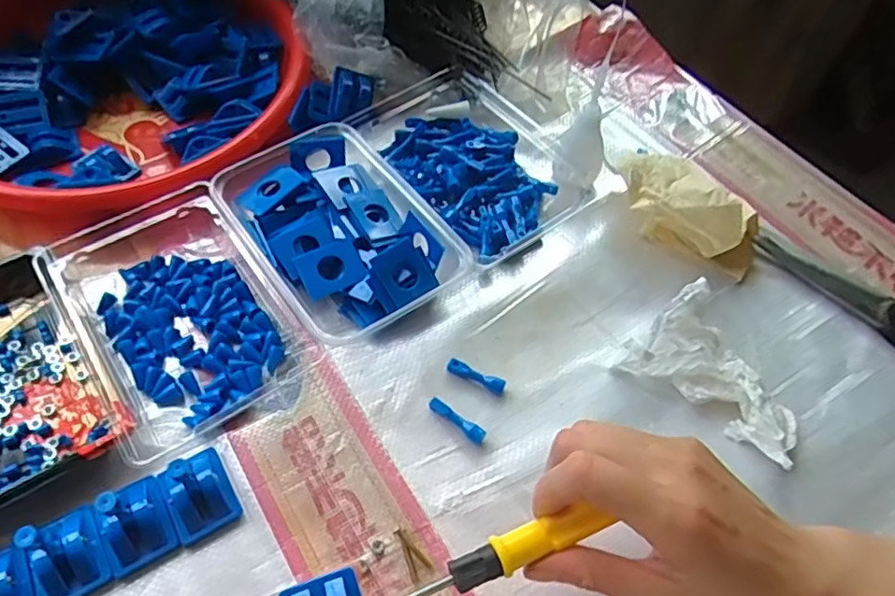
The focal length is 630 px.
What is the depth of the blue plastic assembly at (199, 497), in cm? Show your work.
Edge pixels: (176, 459), (208, 537)
True size ~ 4.5 cm
Size in the image = sqrt((208 - 176)**2 + (537 - 459)**2) = 84 px
Distance = focal length * true size / size in the image = 630 * 4.5 / 84 = 33.8 cm
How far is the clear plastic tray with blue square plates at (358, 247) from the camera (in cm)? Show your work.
Edge pixels: (259, 154), (410, 312)
True size ~ 14.8 cm
Size in the image = sqrt((410 - 259)**2 + (312 - 154)**2) = 219 px
Distance = focal length * true size / size in the image = 630 * 14.8 / 219 = 42.6 cm
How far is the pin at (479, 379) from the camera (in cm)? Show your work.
Edge pixels: (447, 362), (505, 390)
True size ~ 3.9 cm
Size in the image = sqrt((505 - 447)**2 + (390 - 362)**2) = 64 px
Distance = focal length * true size / size in the image = 630 * 3.9 / 64 = 38.4 cm
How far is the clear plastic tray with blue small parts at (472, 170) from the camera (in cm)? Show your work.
Edge pixels: (396, 93), (538, 240)
True size ~ 15.5 cm
Size in the image = sqrt((538 - 396)**2 + (240 - 93)**2) = 204 px
Distance = focal length * true size / size in the image = 630 * 15.5 / 204 = 47.9 cm
